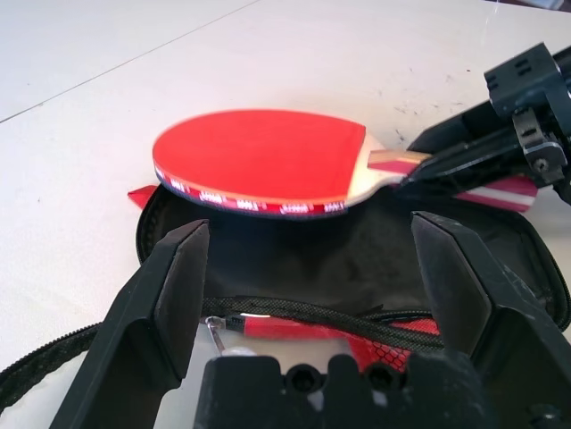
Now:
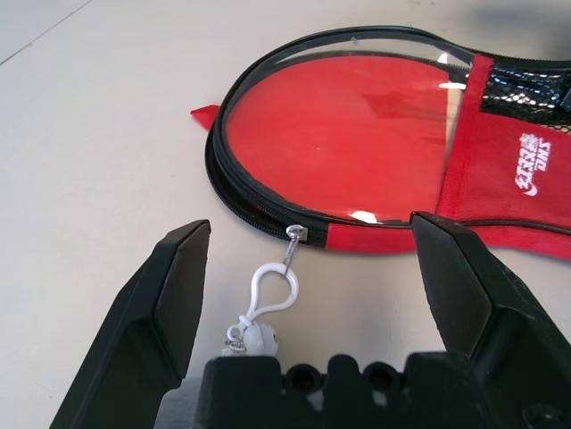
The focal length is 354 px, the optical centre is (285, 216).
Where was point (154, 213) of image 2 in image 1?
hidden
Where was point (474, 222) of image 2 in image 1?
hidden
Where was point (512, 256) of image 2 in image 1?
hidden
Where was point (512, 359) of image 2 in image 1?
on the gripper
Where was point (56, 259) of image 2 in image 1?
[41, 319]
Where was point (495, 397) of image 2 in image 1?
on the gripper
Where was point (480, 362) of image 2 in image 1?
on the gripper
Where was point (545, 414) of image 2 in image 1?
on the gripper
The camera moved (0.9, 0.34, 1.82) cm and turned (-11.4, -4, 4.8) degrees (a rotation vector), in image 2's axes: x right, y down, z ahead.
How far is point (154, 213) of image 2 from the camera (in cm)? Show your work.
In image 1: hidden, so can't triangulate
Depth by eye: about 20.7 cm
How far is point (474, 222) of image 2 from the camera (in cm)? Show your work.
In image 1: hidden, so can't triangulate
Depth by eye: about 16.9 cm
